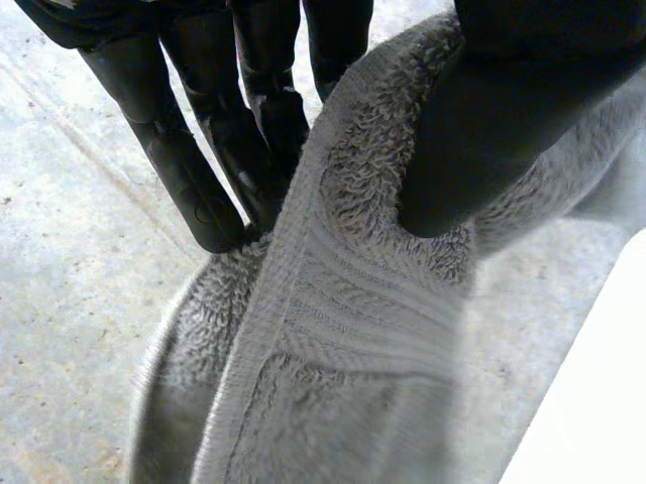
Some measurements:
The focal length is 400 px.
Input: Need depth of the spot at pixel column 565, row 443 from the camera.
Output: Roughly 50.9 centimeters.
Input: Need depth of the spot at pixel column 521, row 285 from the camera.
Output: Roughly 70.0 centimeters.
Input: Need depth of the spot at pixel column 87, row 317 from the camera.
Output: Roughly 53.5 centimeters.
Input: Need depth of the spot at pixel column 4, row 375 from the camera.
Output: Roughly 49.0 centimeters.
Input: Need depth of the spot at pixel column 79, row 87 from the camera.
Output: Roughly 67.8 centimeters.
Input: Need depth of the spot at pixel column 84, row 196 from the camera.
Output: Roughly 60.1 centimeters.
